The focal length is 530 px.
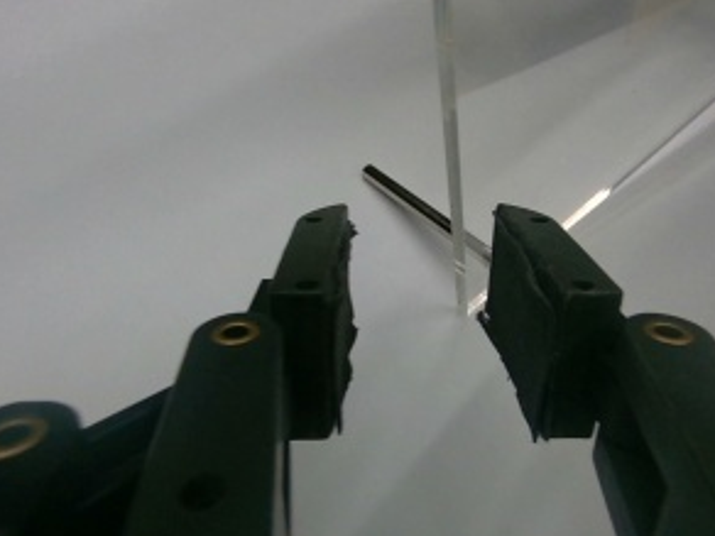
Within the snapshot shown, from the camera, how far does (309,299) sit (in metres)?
0.082

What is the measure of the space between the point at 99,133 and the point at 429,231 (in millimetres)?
140

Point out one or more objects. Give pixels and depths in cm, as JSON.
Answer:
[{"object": "metal pin", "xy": [407, 201], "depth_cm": 20.4}]

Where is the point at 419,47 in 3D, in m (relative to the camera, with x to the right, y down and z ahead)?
(0.032, -0.112, 0.269)

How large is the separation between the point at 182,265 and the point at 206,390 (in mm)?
125

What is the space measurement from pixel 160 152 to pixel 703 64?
27.5cm

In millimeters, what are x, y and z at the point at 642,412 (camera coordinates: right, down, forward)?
(36, 18, 65)

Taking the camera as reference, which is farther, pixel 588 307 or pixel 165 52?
pixel 165 52

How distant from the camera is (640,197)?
211 millimetres

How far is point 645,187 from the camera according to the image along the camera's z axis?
215mm

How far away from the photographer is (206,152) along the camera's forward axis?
0.217 m

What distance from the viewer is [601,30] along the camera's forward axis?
0.940ft

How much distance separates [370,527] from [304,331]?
7.9cm

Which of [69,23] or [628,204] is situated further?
[69,23]

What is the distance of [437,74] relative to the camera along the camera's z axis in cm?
25.5

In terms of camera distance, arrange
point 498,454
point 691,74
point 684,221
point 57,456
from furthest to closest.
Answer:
point 691,74
point 684,221
point 498,454
point 57,456

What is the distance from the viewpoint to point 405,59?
0.261 metres

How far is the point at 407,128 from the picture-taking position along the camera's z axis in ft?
0.756
